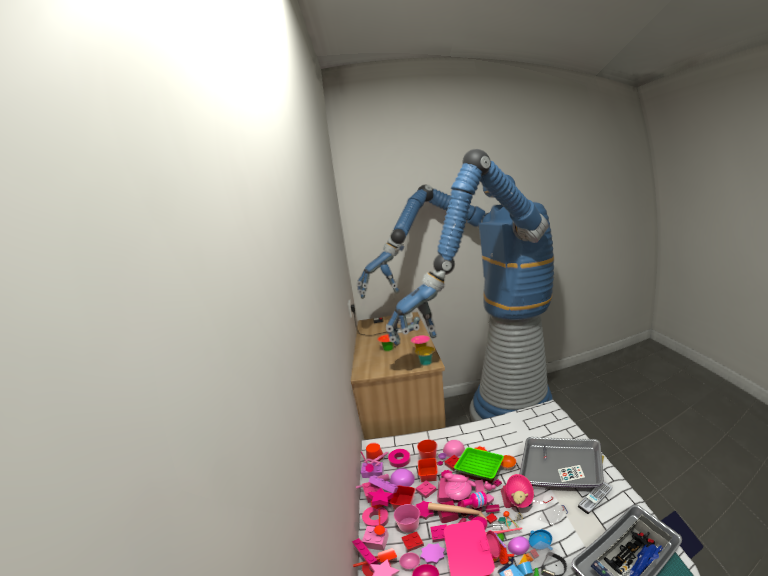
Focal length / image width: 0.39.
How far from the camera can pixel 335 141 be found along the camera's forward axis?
5.973ft

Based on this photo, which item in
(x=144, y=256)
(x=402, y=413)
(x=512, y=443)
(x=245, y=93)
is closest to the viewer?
(x=144, y=256)

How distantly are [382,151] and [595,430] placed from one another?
2.35m

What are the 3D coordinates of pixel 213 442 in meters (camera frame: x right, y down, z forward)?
(-0.181, 0.164, 0.252)

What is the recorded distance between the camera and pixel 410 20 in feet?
4.00

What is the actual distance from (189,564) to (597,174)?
2.88 m

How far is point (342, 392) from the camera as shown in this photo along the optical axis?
1063mm

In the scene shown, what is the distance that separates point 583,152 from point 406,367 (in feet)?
7.14

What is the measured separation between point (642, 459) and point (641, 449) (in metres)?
0.09

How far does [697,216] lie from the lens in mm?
1497

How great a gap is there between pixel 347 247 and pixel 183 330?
1.76 m

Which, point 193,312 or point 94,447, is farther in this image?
point 193,312

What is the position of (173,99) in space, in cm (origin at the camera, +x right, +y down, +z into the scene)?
(-23.6, -21.1, 22.9)

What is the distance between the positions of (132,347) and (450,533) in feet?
2.91

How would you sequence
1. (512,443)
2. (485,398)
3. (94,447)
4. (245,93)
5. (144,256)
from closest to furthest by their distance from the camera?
(94,447) → (144,256) → (245,93) → (512,443) → (485,398)

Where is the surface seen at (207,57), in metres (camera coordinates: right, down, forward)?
(-0.254, -0.332, 0.286)

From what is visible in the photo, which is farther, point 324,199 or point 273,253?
point 324,199

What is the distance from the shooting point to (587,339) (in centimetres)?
223.7

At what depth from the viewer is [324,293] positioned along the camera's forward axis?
1.04 meters

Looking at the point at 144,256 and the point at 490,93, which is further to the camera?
the point at 490,93

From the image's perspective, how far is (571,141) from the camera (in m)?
1.85

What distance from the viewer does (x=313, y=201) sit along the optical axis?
1046 mm

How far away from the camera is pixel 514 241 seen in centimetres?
138.2
